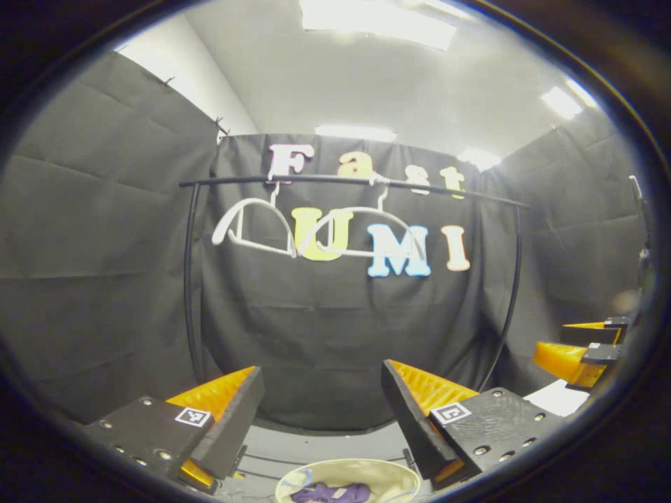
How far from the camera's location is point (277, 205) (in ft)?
3.890

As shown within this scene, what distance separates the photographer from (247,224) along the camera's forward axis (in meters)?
1.141

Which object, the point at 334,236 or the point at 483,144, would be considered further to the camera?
the point at 483,144

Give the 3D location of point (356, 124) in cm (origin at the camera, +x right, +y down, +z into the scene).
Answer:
(33.1, -193.9, 254.3)

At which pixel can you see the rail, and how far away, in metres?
(349, 178), 0.467 metres

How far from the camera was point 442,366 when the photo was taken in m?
1.003

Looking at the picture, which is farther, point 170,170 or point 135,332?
point 170,170

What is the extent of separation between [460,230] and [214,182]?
122.1cm

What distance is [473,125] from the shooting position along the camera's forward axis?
6.307 ft

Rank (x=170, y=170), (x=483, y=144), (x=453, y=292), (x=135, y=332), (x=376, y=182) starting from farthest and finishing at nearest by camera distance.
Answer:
(x=483, y=144) → (x=453, y=292) → (x=170, y=170) → (x=135, y=332) → (x=376, y=182)

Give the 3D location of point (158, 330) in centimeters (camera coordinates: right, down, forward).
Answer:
(-81.7, 42.5, 73.6)

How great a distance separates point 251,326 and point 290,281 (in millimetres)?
329

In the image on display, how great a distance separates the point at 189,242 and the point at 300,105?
2636 millimetres

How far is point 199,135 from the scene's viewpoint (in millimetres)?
1001

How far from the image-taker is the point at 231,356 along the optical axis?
0.956m

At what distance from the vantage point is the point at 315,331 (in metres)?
1.017

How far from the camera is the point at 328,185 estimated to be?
1.220 m

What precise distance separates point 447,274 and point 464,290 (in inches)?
6.06
